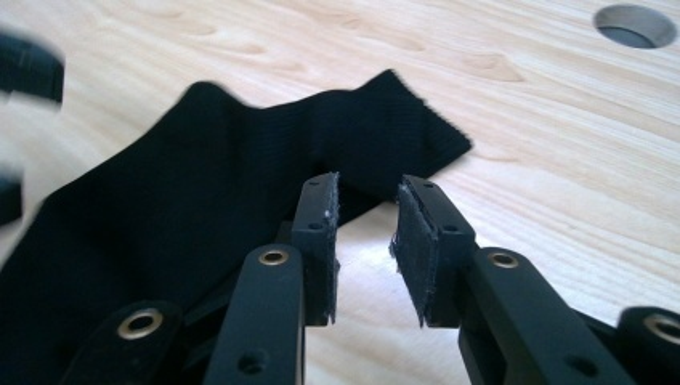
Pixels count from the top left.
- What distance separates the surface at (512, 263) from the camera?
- Around 6.9 centimetres.
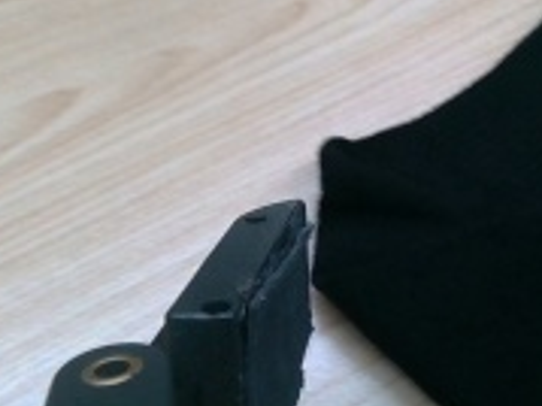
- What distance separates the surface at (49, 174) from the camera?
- Around 20.2 centimetres.
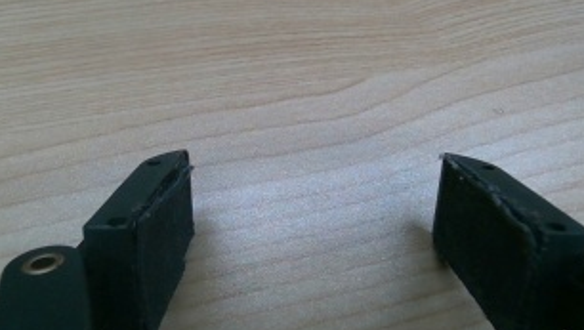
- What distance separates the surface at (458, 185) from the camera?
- Around 8.6 centimetres.
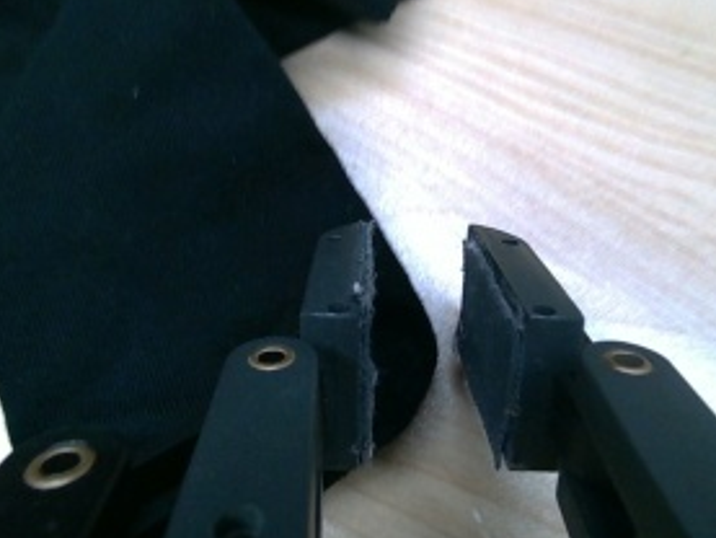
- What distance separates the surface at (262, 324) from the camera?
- Around 10.3 centimetres.
